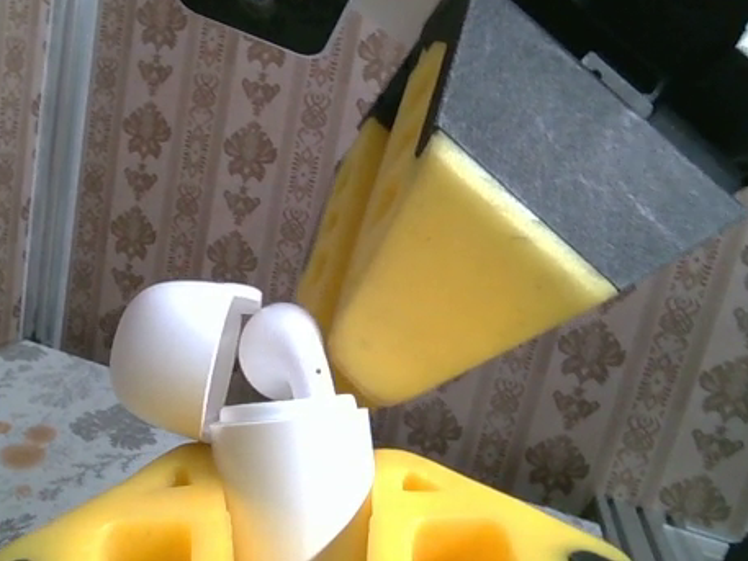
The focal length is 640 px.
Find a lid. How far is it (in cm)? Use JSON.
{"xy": [172, 360], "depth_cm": 9.5}
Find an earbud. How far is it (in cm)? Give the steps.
Location: (285, 365)
Endpoints: (241, 364), (322, 344)
Span in pixels = sqrt((322 - 241)^2 + (364 - 344)^2) = 83 px
Physical span ≈ 1.3 cm
Depth = focal length * physical span / span in pixels = 640 * 1.3 / 83 = 10.0 cm
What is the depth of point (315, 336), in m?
0.095
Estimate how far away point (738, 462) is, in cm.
65.3
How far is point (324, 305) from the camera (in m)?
0.121
